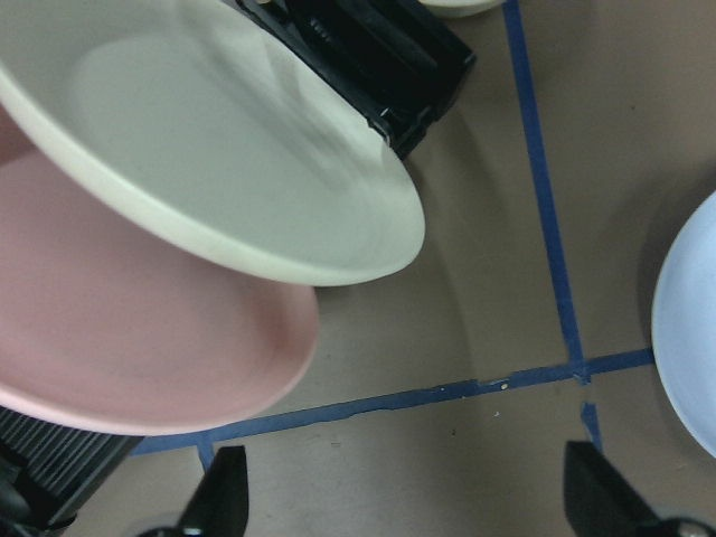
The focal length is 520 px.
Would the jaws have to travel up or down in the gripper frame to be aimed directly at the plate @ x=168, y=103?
up
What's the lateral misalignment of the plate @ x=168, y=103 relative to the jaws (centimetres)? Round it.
8 cm to the left
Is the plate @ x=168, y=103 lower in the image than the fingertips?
no
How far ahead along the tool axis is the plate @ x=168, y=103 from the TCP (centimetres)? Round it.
4 cm
